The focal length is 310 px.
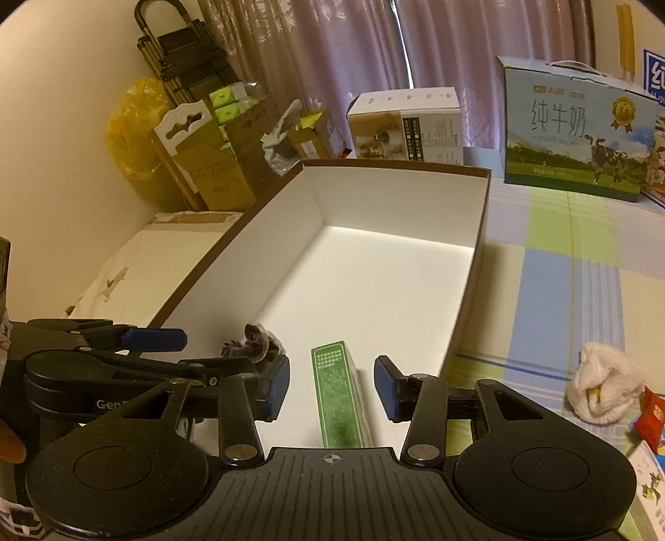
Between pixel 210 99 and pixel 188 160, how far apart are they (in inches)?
14.68

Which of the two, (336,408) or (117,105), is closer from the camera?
(336,408)

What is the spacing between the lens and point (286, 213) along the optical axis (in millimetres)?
391

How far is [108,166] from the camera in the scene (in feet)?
3.637

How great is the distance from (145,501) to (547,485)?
0.073 metres

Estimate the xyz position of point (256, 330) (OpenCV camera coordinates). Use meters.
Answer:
(-0.081, 0.046, 0.319)

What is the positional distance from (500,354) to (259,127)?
1.144 metres

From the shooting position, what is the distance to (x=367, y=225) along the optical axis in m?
0.431

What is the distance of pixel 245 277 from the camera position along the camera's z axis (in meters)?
0.350

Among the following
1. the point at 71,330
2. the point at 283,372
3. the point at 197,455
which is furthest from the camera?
the point at 71,330

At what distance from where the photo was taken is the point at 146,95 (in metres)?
1.013

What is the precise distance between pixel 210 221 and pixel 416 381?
1.240m

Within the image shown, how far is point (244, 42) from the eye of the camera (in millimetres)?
1277

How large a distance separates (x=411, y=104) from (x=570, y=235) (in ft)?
1.023

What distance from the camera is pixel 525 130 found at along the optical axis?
355mm

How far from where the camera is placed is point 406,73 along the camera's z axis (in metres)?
1.116

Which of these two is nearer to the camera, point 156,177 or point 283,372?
point 283,372

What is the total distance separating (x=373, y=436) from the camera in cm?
25.3

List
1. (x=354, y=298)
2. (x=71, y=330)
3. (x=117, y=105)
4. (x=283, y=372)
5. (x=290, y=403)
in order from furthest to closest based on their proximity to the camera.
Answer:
(x=117, y=105), (x=354, y=298), (x=290, y=403), (x=71, y=330), (x=283, y=372)

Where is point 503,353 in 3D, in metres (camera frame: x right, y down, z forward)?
(0.170, 0.067, 0.271)

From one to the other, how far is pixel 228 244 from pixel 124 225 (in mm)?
1378

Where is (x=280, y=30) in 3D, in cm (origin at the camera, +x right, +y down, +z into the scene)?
(-26.9, -129.6, 115.4)
